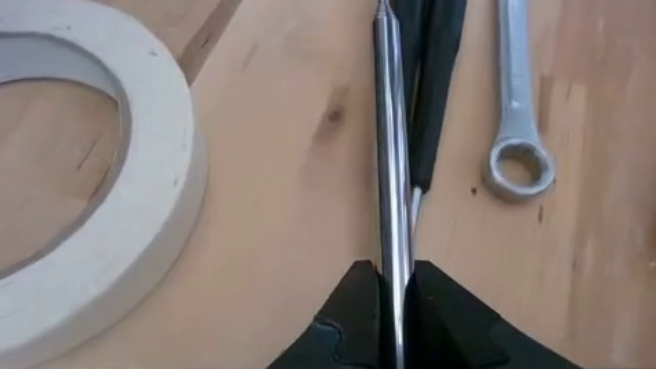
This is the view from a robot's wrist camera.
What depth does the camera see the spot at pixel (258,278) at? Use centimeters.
approximately 12.6 centimeters

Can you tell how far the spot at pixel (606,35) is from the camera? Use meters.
approximately 0.174 meters

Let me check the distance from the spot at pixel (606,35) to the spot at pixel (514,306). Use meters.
approximately 0.122 meters

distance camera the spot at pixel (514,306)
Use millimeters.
approximately 123 millimeters

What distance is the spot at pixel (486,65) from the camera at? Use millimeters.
approximately 165 millimeters

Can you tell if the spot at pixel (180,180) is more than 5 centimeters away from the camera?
yes

